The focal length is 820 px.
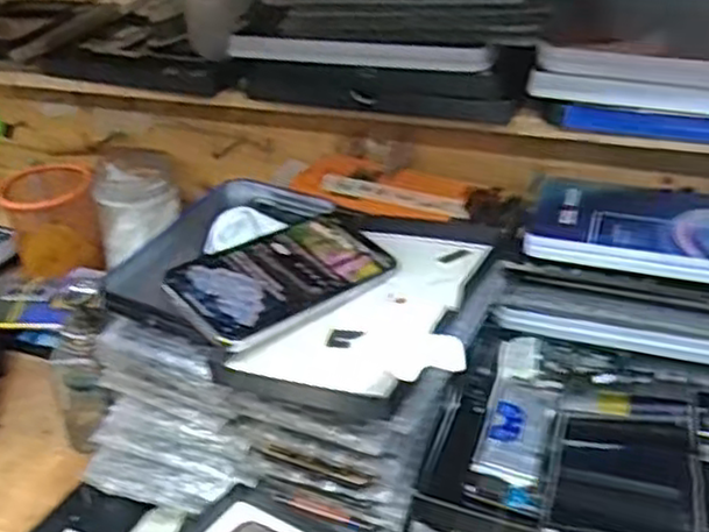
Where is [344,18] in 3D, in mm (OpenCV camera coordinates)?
(-7, -162, 538)

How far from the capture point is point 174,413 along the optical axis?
0.480 metres

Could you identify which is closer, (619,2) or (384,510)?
(384,510)

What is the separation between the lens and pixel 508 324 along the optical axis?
1.896ft

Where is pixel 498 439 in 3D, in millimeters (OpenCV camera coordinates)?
(83, 100, 480)

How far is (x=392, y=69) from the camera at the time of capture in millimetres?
530

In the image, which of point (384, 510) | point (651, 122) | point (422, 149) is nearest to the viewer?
point (384, 510)

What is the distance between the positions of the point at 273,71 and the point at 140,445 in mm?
271

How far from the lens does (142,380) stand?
19.27 inches

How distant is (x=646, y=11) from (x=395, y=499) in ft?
1.105

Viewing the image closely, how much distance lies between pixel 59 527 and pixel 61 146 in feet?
1.276

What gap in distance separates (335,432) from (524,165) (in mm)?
266

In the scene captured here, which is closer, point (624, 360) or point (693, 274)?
point (693, 274)

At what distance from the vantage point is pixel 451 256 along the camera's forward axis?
0.549 m

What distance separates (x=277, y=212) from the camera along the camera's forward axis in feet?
1.946

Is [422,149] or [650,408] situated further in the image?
[422,149]

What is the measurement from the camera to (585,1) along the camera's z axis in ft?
1.762

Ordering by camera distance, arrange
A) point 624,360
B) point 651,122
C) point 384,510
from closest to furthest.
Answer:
point 384,510 < point 651,122 < point 624,360

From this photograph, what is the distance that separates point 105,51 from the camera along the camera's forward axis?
653 millimetres

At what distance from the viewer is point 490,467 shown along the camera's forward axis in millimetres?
468

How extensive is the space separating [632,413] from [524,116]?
19.5cm

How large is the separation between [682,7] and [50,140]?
54.1 centimetres

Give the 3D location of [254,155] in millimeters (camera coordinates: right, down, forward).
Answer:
(-85, -94, 689)
